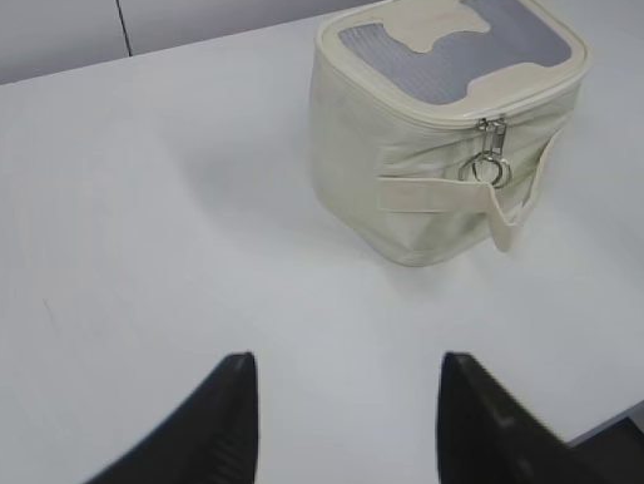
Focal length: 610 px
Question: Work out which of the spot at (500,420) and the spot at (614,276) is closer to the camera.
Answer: The spot at (500,420).

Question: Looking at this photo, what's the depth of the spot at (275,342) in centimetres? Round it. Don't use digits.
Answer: Forty-two centimetres.

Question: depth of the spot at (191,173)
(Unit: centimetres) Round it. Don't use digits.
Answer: Fifty-five centimetres.

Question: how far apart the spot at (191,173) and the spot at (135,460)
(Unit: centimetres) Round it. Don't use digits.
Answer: Forty-nine centimetres.

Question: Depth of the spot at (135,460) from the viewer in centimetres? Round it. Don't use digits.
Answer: Eight centimetres.

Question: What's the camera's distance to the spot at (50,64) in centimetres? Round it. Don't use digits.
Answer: Seventy centimetres.

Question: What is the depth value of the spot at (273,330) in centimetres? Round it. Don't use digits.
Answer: Forty-three centimetres.

